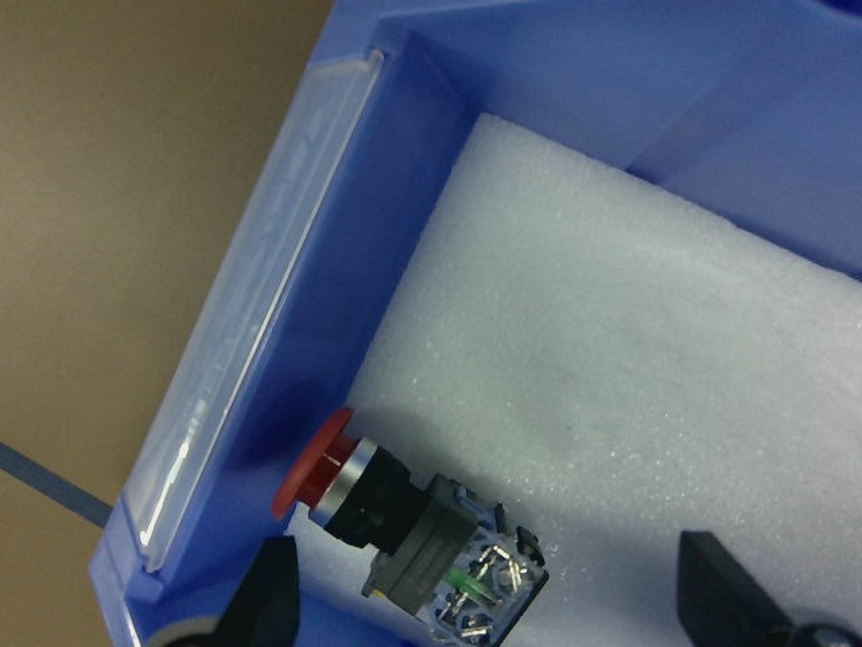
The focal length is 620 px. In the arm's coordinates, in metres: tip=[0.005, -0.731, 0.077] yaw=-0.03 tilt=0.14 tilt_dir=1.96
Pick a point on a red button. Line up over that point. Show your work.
Red button: at (403, 533)
Going straight down, the gripper lands at: (482, 524)
Error right in the image ≈ -0.023 m
Error up in the image ≈ -0.003 m
Image right, in the arm's axes = (cos(yaw), sin(yaw)) = (cos(-0.03), sin(-0.03)) = (1.000, -0.030)
Image up, in the arm's axes = (-sin(yaw), cos(yaw)) = (0.030, 1.000)
Move = error right × image right + error up × image up = -0.023 × (1.000, -0.030) + (-0.003) × (0.030, 1.000) = (-0.023, -0.002) m
Goal = tip + move = (0.005, -0.731) + (-0.023, -0.002) = (-0.018, -0.733) m
Length of the move = √((-0.023)² + (-0.002)²) = 0.023 m
Lined up before the move (within 0.02 m)? 0.023 ≥ 0.02, so no
